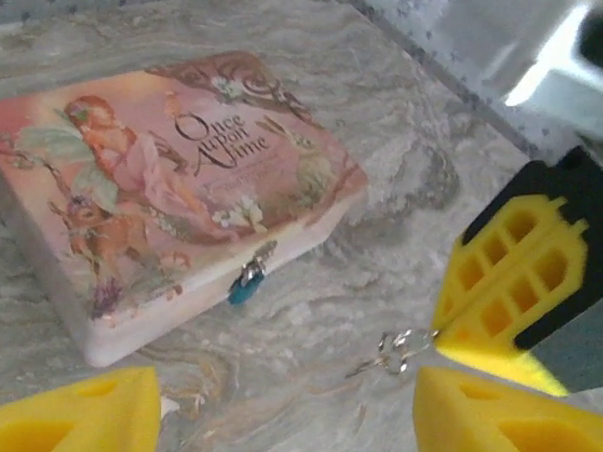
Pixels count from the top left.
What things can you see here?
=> I can see a decorated box with a small padlock, a couple of little keys on a ring, and parts of a gripper on a marbled surface.
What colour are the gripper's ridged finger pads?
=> They are bright yellow.
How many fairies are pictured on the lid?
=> Just one.
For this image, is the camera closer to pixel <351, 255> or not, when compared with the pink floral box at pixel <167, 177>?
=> No
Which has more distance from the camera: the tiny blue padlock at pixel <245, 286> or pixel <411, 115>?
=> Pixel <411, 115>
